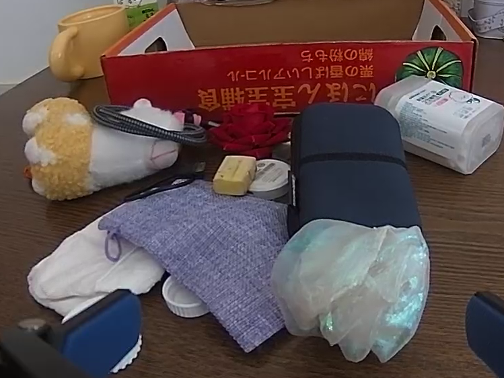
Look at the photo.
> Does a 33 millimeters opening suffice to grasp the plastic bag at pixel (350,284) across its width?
no
